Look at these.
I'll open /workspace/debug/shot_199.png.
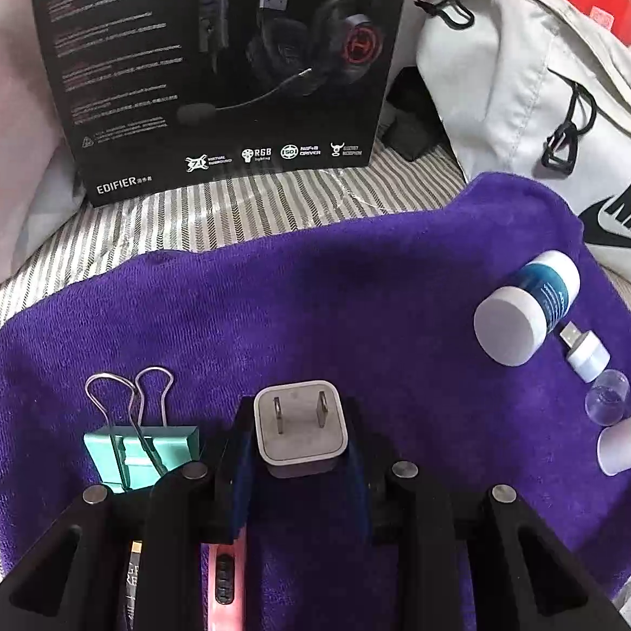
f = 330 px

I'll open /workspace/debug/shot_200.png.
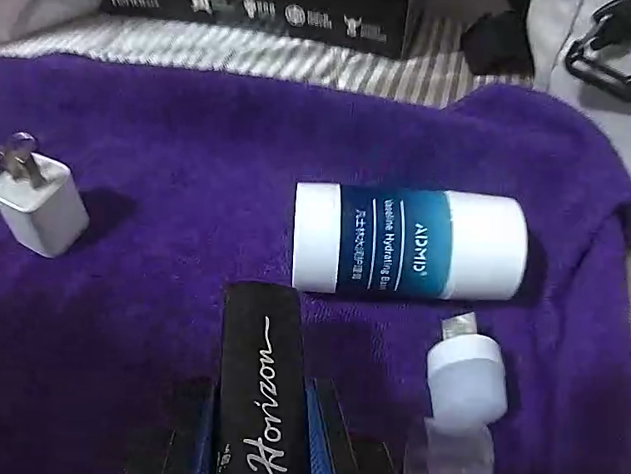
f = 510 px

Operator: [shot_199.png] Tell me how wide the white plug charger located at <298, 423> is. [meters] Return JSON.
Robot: {"result_m": 0.027}
